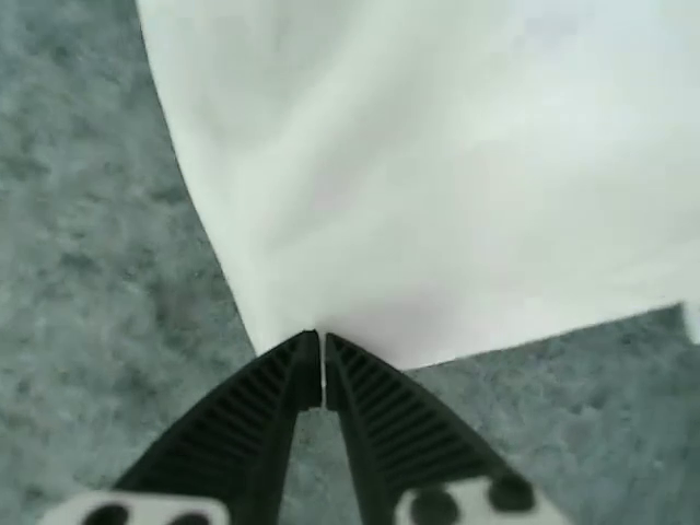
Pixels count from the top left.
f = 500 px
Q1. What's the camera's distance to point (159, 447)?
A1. 9.0 centimeters.

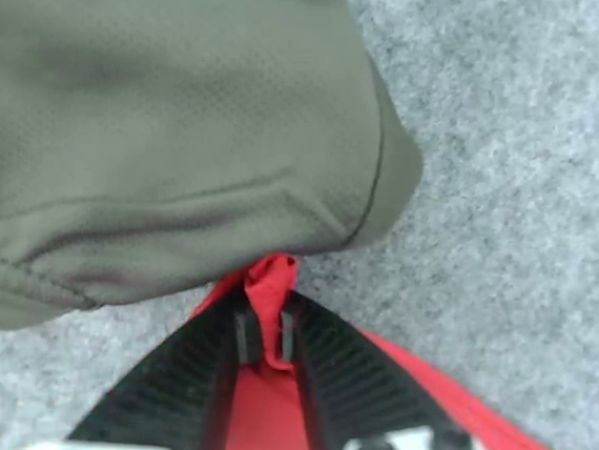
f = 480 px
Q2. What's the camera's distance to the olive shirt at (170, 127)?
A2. 11.3 centimeters.

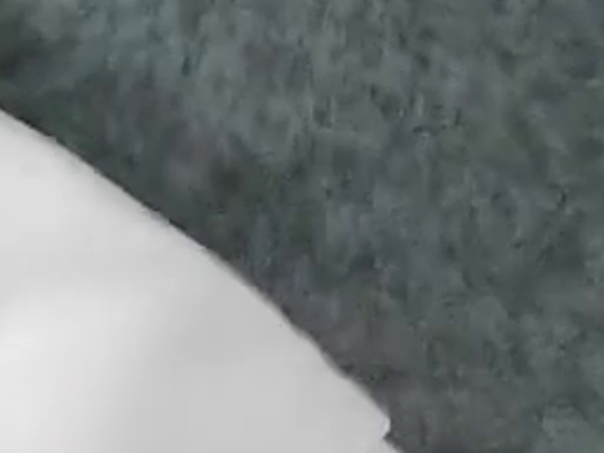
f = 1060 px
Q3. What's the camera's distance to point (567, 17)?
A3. 19.2 centimeters.

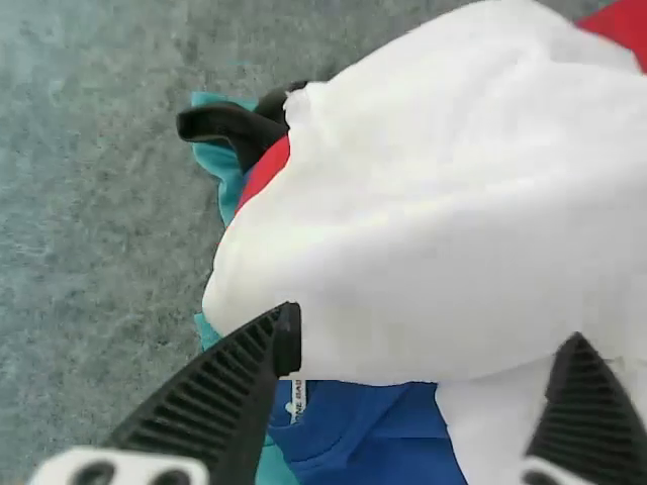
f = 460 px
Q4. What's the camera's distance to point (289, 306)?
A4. 13.4 centimeters.

